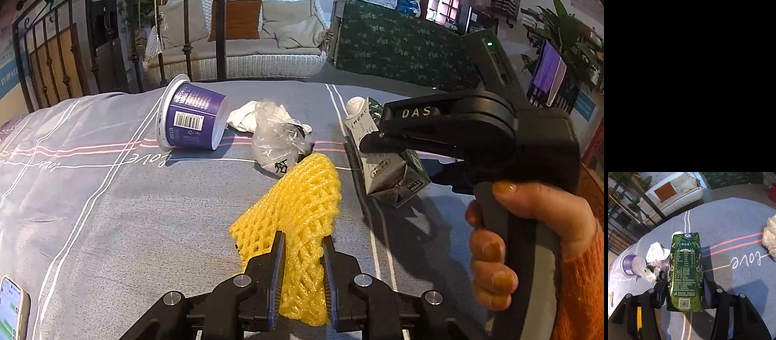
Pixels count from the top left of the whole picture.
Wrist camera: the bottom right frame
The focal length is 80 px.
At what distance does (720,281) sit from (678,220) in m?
0.25

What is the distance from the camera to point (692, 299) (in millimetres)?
82

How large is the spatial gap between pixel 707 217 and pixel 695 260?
0.537ft

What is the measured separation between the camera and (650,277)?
0.15m

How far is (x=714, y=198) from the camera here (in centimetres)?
117.4

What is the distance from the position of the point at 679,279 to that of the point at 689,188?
4.176ft

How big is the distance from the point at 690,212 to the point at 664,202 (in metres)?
1.27

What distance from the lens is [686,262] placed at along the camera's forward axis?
100 millimetres

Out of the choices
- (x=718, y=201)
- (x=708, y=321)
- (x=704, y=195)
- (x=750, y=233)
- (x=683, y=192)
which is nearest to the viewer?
(x=708, y=321)

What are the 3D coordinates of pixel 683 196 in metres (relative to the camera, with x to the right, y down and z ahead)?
(-0.101, -0.832, 0.908)

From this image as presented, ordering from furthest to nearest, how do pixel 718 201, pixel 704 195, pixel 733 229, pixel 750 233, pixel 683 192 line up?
1. pixel 704 195
2. pixel 683 192
3. pixel 718 201
4. pixel 733 229
5. pixel 750 233

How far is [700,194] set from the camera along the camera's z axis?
0.89 meters

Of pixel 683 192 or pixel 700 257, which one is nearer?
pixel 700 257

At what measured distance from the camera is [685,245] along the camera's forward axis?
0.369 ft

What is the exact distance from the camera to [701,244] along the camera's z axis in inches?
6.99

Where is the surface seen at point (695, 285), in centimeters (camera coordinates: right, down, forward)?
(0.4, 3.3, 8.8)

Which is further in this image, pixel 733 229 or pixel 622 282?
pixel 622 282

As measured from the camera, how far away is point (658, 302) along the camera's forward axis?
60mm

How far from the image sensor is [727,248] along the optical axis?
14.6 centimetres

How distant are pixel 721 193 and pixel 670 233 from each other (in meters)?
1.65

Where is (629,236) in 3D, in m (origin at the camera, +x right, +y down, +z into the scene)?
(-0.884, -0.275, 0.862)

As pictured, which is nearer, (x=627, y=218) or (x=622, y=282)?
(x=622, y=282)

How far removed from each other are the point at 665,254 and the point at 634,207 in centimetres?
244.7
